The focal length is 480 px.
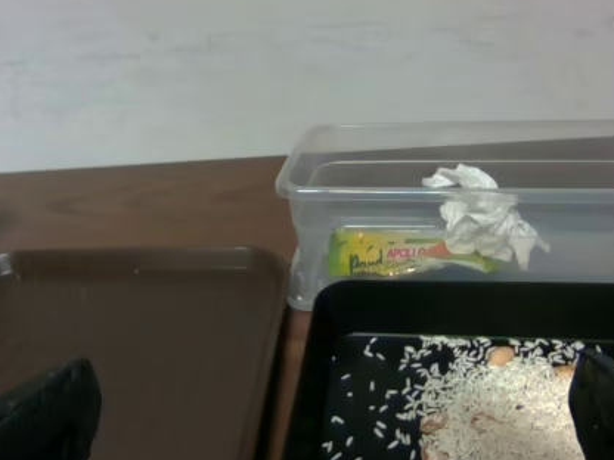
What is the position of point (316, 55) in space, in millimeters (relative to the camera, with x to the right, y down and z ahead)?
(12, -204, 555)

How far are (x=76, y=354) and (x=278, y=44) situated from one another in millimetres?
388

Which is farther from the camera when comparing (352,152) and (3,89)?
(3,89)

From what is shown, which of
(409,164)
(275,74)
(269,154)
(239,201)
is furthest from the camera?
(269,154)

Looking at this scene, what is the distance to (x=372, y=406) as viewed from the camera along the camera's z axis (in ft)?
0.94

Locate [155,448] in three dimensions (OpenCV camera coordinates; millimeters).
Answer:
(-86, 125, 278)

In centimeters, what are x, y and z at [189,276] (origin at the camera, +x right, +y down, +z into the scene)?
(-10.0, 4.0, 41.6)

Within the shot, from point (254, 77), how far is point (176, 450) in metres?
0.43

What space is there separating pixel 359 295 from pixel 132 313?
0.18 m

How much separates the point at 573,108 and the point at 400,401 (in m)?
0.47

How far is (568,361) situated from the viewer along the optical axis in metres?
0.30

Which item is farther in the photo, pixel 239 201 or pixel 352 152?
pixel 239 201

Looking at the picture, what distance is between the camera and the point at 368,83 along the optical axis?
1.869 feet

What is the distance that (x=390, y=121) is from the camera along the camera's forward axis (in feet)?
1.94

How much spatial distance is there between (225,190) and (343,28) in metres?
0.23

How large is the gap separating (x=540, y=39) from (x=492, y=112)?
0.10m

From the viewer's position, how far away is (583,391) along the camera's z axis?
0.09 meters

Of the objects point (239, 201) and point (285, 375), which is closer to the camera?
point (285, 375)

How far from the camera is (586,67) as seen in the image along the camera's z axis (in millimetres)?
543

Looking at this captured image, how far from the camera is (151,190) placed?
570 millimetres

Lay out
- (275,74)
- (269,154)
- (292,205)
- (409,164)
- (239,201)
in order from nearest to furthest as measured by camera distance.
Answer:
(292,205)
(409,164)
(239,201)
(275,74)
(269,154)

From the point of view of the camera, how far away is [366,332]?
337 mm

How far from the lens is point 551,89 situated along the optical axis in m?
0.56
